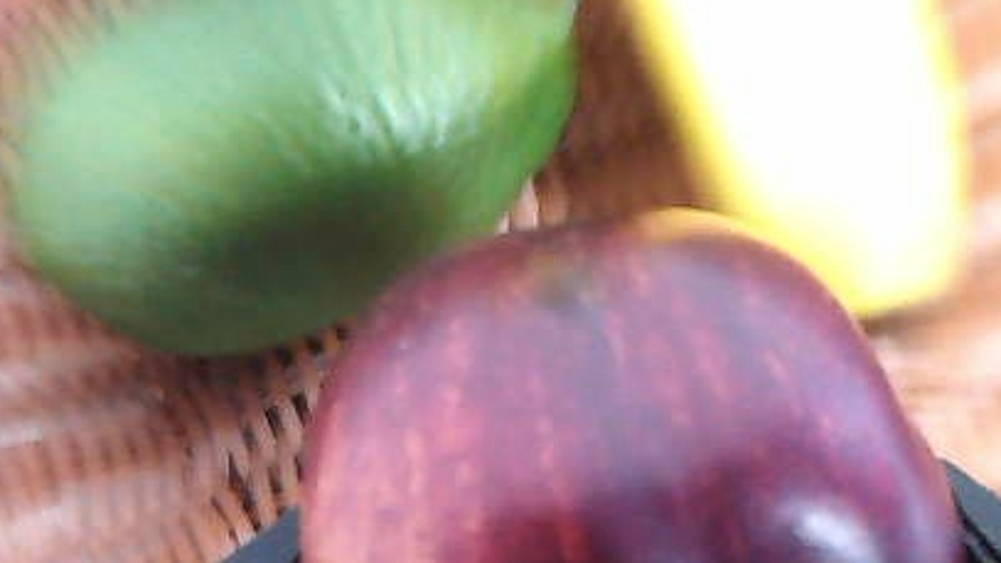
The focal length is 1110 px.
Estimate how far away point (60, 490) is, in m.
0.163
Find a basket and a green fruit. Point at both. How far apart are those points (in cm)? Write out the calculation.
Basket: pixel (50, 470), depth ≈ 16.3 cm
Green fruit: pixel (313, 119), depth ≈ 14.9 cm
Offset across the image ≈ 6.5 cm
Depth offset = 16.3 − 14.9 = 1.4 cm
Straight-line distance = √(offset across the image² + depth offset²) = √(6.5² + 1.4²) = 6.6 cm
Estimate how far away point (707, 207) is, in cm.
17.4
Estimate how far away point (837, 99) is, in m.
0.165
